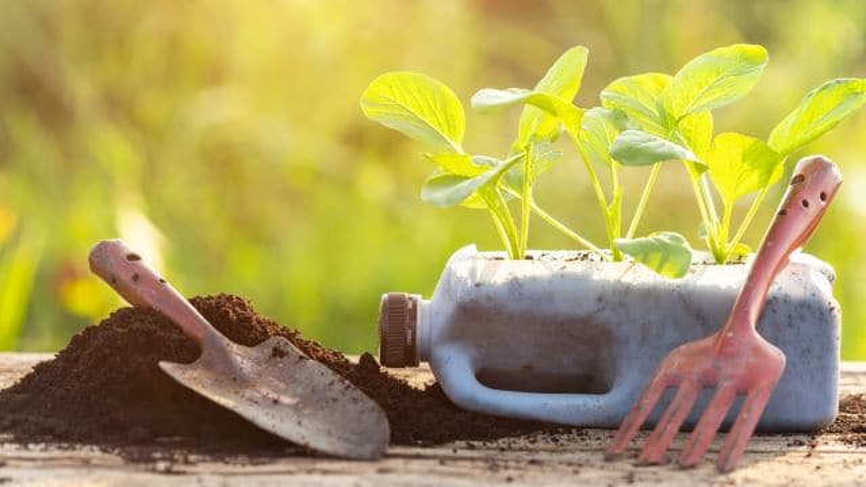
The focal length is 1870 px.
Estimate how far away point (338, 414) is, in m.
0.941
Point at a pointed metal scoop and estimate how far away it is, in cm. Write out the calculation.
Position in the image: (255, 369)
Edge pixels: (89, 259), (382, 453)
Span in pixels = sqrt((382 - 89)**2 + (453 - 259)**2) = 351 px
Real span ~ 18.2 cm
Depth = focal length * real span / span in pixels = 1870 * 18.2 / 351 = 97.0 cm
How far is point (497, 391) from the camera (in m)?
0.998
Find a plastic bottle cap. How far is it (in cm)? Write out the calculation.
Position in the image: (398, 330)
Edge pixels: (397, 367), (398, 292)
Span in pixels = sqrt((398 - 397)**2 + (367 - 292)**2) = 75 px
Real span ~ 4.1 cm
Depth = focal length * real span / span in pixels = 1870 * 4.1 / 75 = 102.2 cm
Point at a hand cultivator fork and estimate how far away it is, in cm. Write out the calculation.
Position in the image: (732, 342)
Edge pixels: (659, 461), (830, 161)
Span in pixels = sqrt((830 - 659)**2 + (461 - 161)**2) = 345 px
Real span ~ 17.6 cm
Depth = focal length * real span / span in pixels = 1870 * 17.6 / 345 = 95.4 cm
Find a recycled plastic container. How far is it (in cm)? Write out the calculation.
Position in the image: (602, 334)
Edge pixels: (379, 326), (838, 338)
Span in pixels = sqrt((838 - 379)**2 + (338 - 326)**2) = 459 px
Real span ~ 24.4 cm
Depth = focal length * real span / span in pixels = 1870 * 24.4 / 459 = 99.4 cm
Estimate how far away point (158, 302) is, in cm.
99.6
